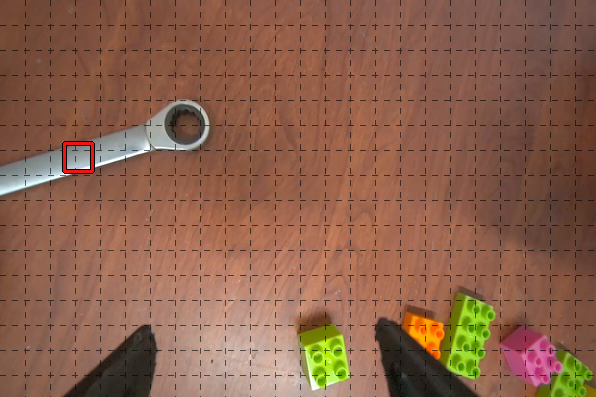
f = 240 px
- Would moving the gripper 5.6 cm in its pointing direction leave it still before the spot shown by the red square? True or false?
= True
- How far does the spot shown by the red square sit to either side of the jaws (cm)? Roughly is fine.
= left 14
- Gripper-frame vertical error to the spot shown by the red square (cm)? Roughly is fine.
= up 3
